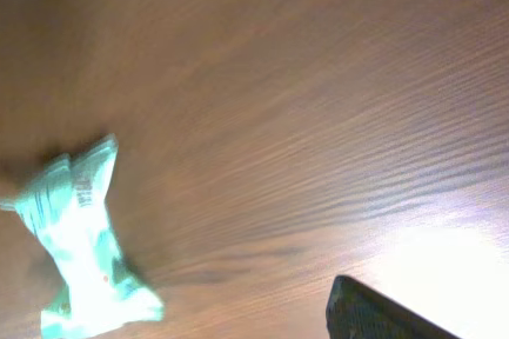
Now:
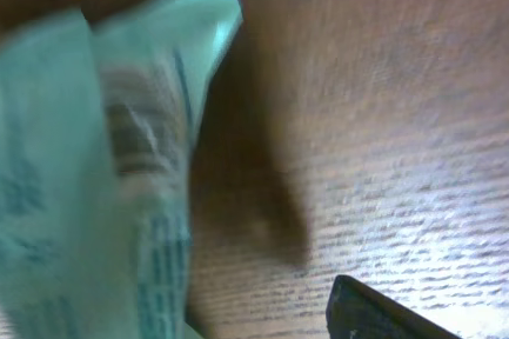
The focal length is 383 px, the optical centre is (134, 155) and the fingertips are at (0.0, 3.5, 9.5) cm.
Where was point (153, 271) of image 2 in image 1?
[97, 238]
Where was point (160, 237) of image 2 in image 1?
[99, 228]
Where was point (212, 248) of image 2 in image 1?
[129, 236]
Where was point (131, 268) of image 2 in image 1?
[90, 241]
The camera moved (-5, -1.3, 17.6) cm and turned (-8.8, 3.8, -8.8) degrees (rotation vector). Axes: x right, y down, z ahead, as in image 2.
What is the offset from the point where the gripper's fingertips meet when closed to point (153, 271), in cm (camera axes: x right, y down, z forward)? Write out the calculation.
Same point in image 1: (97, 238)
Lens distortion: small
Corrected for the turn = (97, 238) rotated by (8.8, -3.8, 8.8) degrees = (64, 170)
Disparity in y = 170 - 271 = -101 px
Pixels from centre = 170 - 155 = 15 px
Depth = (focal length * move down - pixels from centre * move ahead) / disparity = (383 * (-1.3) - 15 * 17.6) / (-101) = (-497.9 - 264) / (-101) = -761.9 / (-101) = 7.5 cm
Right of the camera = (x - centre x) * depth / focal length = (153 - 134) * 7.5 / 383 = 0.4 cm
Down from the camera = (y - centre y) * depth / focal length = (271 - 155) * 7.5 / 383 = 2.3 cm
Offset = (right, down, depth) - fingertips = (0.4, 2.3, 7.5) - (0.0, 3.5, 9.5) = (0.4, -1.2, -2.0) cm
Would the fingertips close on that exact spot? no
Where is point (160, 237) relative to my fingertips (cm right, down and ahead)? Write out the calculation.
Same point in image 1: (99, 228)
Lens distortion: small
Corrected for the turn = (99, 228) rotated by (8.8, -3.8, 8.8) degrees = (68, 161)
Disparity in x = 68 - 160 = -92 px
Pixels from centre = 68 - 134 = -66 px
Depth = (focal length * move right - pixels from centre * move ahead) / disparity = (383 * (-5) - (-66) * 17.6) / (-92) = (-1915 - (-1161.6)) / (-92) = -753.4 / (-92) = 8.2 cm
Right of the camera = (x - centre x) * depth / focal length = (160 - 134) * 8.2 / 383 = 0.6 cm
Down from the camera = (y - centre y) * depth / focal length = (237 - 155) * 8.2 / 383 = 1.8 cm
Offset = (right, down, depth) - fingertips = (0.6, 1.8, 8.2) - (0.0, 3.5, 9.5) = (0.6, -1.7, -1.3) cm
Would the fingertips close on that exact spot? no
